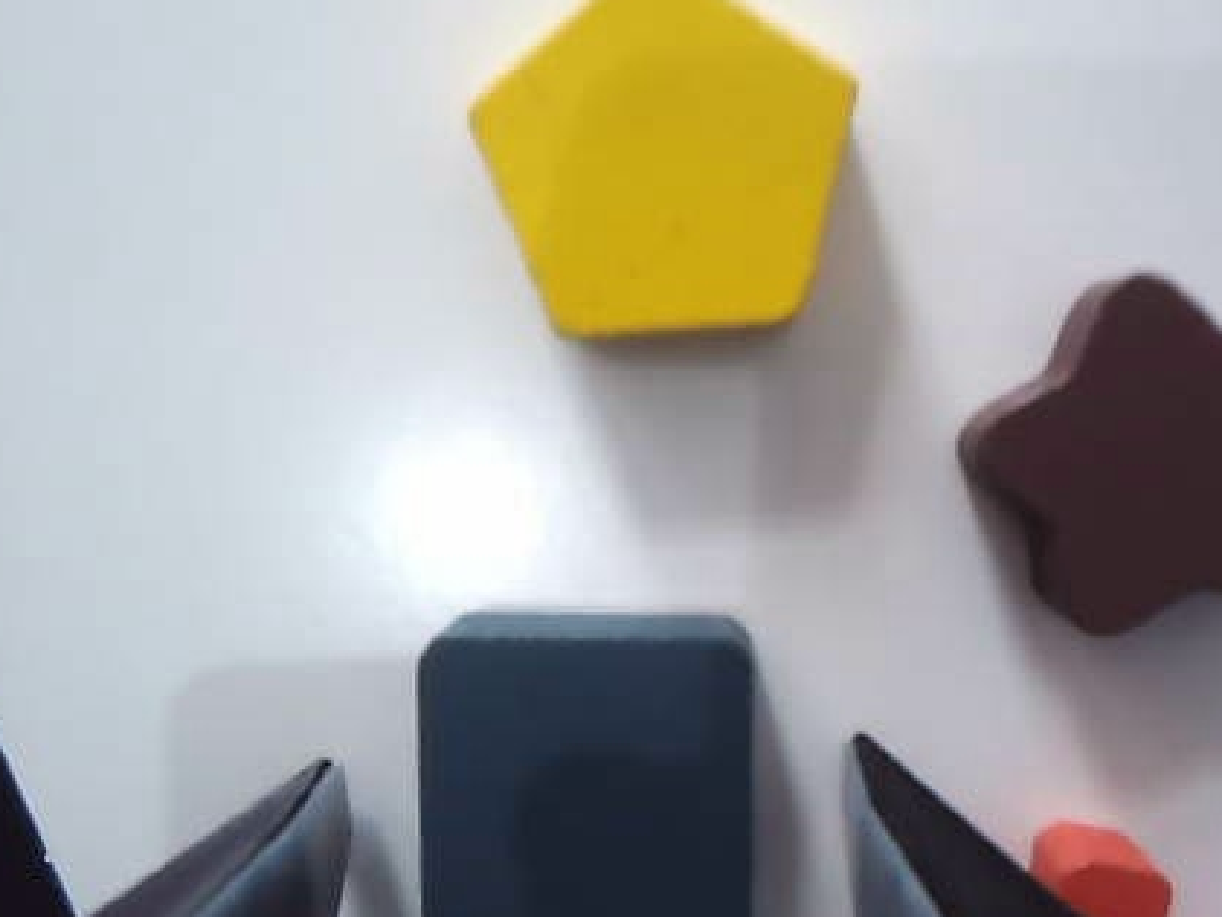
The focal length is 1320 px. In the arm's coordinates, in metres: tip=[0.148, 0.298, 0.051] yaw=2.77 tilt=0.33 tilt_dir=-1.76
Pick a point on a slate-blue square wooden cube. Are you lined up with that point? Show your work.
Slate-blue square wooden cube: pixel (584, 738)
Where the gripper would land: (590, 788)
Error right in the image ~ 0.000 m
Error up in the image ~ 0.008 m
Image right, in the arm's axes = (cos(yaw), sin(yaw)) = (cos(2.77), sin(2.77)) = (-0.932, 0.363)
Image up, in the arm's axes = (-sin(yaw), cos(yaw)) = (-0.363, -0.932)
Move = error right * image right + error up * image up = 0.000 * (-0.932, 0.363) + 0.008 * (-0.363, -0.932) = (-0.003, -0.007) m
Goal = tip + move = (0.148, 0.298) + (-0.003, -0.007) = (0.145, 0.291) m
Length of the move = sqrt((-0.003)**2 + (-0.007)**2) = 0.008 m
Lined up (within 0.02 m)? 0.008 < 0.02, so yes
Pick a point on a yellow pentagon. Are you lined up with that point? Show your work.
Yellow pentagon: pixel (663, 143)
Where the gripper would land: (590, 788)
Error right in the image ~ 0.003 m
Error up in the image ~ 0.063 m
Image right, in the arm's axes = (cos(yaw), sin(yaw)) = (cos(2.77), sin(2.77)) = (-0.932, 0.363)
Image up, in the arm's axes = (-sin(yaw), cos(yaw)) = (-0.363, -0.932)
Move = error right * image right + error up * image up = 0.003 * (-0.932, 0.363) + 0.063 * (-0.363, -0.932) = (-0.026, -0.058) m
Goal = tip + move = (0.148, 0.298) + (-0.026, -0.058) = (0.122, 0.240) m
Length of the move = sqrt((-0.026)**2 + (-0.058)**2) = 0.064 m
Lined up (within 0.02 m)? 0.064 >= 0.02, so no
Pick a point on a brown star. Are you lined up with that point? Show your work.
Brown star: pixel (1153, 457)
Where the gripper would land: (590, 788)
Error right in the image ~ 0.050 m
Error up in the image ~ 0.039 m
Image right, in the arm's axes = (cos(yaw), sin(yaw)) = (cos(2.77), sin(2.77)) = (-0.932, 0.363)
Image up, in the arm's axes = (-sin(yaw), cos(yaw)) = (-0.363, -0.932)
Move = error right * image right + error up * image up = 0.050 * (-0.932, 0.363) + 0.039 * (-0.363, -0.932) = (-0.061, -0.018) m
Goal = tip + move = (0.148, 0.298) + (-0.061, -0.018) = (0.087, 0.280) m
Length of the move = sqrt((-0.061)**2 + (-0.018)**2) = 0.064 m
Lined up (within 0.02 m)? 0.064 >= 0.02, so no
